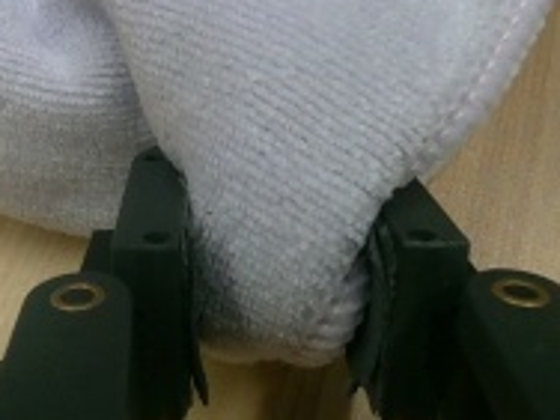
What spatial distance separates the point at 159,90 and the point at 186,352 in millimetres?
37

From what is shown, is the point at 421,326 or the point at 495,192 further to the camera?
the point at 495,192

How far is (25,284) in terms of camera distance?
0.112m

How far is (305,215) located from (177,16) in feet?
0.112

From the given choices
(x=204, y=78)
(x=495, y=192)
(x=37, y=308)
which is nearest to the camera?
(x=37, y=308)

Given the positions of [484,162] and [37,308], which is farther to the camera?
[484,162]

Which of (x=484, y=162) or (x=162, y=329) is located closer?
(x=162, y=329)

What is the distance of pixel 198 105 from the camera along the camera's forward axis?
0.088 metres

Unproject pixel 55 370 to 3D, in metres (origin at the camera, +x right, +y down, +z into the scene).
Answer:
(-0.021, 0.015, 0.059)

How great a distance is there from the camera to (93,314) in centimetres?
6.7

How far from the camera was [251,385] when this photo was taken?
4.22 inches

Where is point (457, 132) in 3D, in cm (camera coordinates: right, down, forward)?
(2.3, -1.0, 8.8)

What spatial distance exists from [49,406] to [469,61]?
0.066m

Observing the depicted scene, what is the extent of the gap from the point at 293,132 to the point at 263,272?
0.060 feet

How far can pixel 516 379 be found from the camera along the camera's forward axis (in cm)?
6.2

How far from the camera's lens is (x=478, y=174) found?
12.4cm

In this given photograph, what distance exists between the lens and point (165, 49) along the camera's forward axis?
9.1 centimetres

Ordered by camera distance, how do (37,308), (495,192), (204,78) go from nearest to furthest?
(37,308), (204,78), (495,192)

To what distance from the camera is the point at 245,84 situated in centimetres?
8.6

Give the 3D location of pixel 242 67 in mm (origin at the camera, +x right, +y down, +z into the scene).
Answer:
(-5, -19, 87)

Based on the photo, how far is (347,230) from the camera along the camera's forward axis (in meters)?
0.082

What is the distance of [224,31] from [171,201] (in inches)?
0.98

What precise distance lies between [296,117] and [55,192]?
0.134ft
